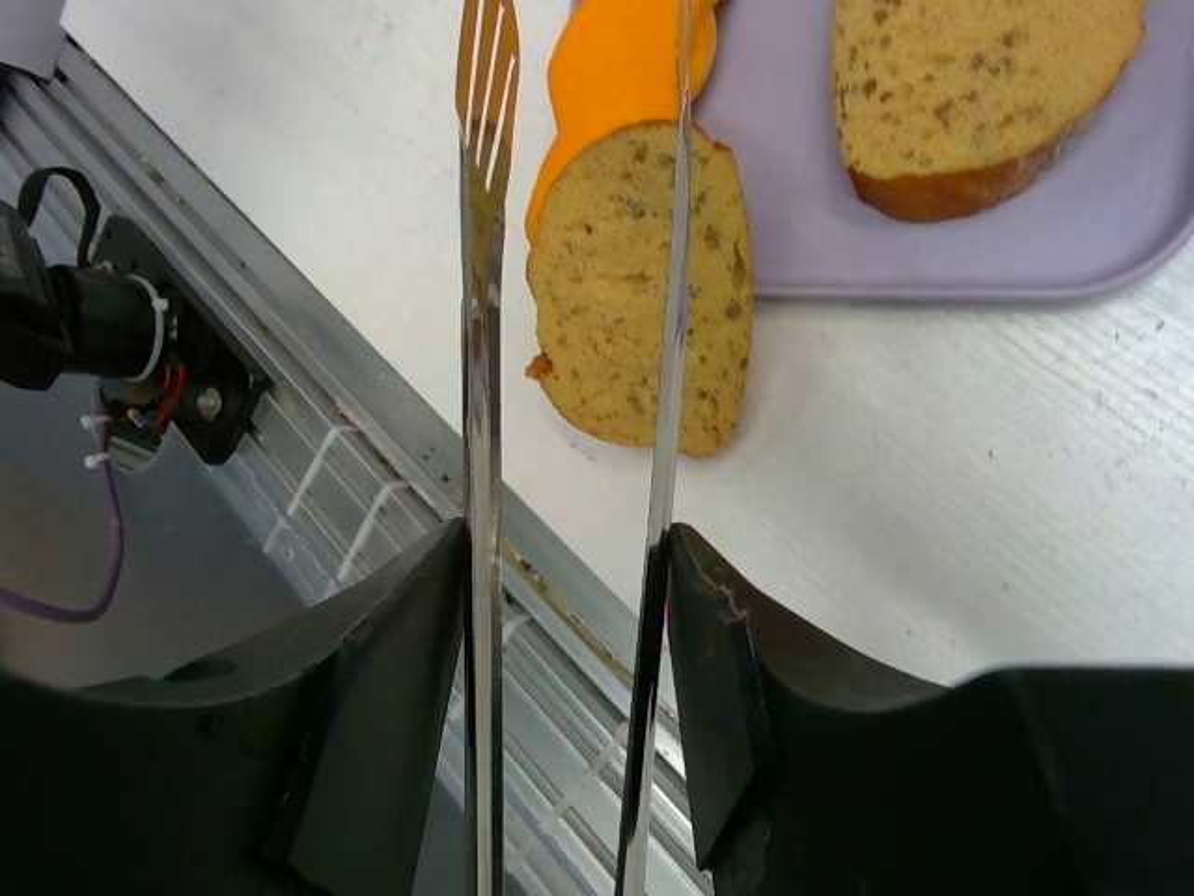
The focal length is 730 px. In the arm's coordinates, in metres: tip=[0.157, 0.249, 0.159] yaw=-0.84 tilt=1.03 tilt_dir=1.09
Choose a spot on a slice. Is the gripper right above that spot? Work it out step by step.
Slice: at (963, 94)
Going straight down, the gripper lands at: (775, 520)
Gap right in the picture ≈ 0.068 m
Gap up in the picture ≈ 0.131 m
Picture right, in the arm's axes = (cos(yaw), sin(yaw)) = (cos(-0.84), sin(-0.84)) = (0.667, -0.745)
Picture up, in the arm's axes = (-sin(yaw), cos(yaw)) = (0.745, 0.667)
Move = gap right × picture right + gap up × picture up = 0.068 × (0.667, -0.745) + 0.131 × (0.745, 0.667) = (0.143, 0.037) m
New position = tip + move = (0.157, 0.249) + (0.143, 0.037) = (0.300, 0.286) m
Length of the move = √(0.143² + 0.037²) = 0.148 m
Lined up (within 0.02 m)? 0.148 ≥ 0.02, so no
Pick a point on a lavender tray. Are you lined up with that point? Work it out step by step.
Lavender tray: at (1109, 213)
Going straight down, the gripper lands at: (775, 520)
Gap right in the picture ≈ 0.105 m
Gap up in the picture ≈ 0.096 m
Picture right, in the arm's axes = (cos(yaw), sin(yaw)) = (cos(-0.84), sin(-0.84)) = (0.667, -0.745)
Picture up, in the arm's axes = (-sin(yaw), cos(yaw)) = (0.745, 0.667)
Move = gap right × picture right + gap up × picture up = 0.105 × (0.667, -0.745) + 0.096 × (0.745, 0.667) = (0.142, -0.014) m
New position = tip + move = (0.157, 0.249) + (0.142, -0.014) = (0.299, 0.235) m
Length of the move = √(0.142² + (-0.014)²) = 0.143 m
Lined up (within 0.02 m)? 0.143 ≥ 0.02, so no
